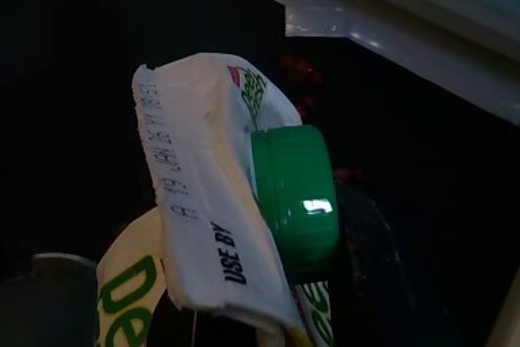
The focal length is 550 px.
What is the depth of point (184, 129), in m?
0.083
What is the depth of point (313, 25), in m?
0.643
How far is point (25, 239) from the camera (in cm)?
64.2
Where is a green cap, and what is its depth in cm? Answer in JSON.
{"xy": [294, 183], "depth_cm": 8.3}
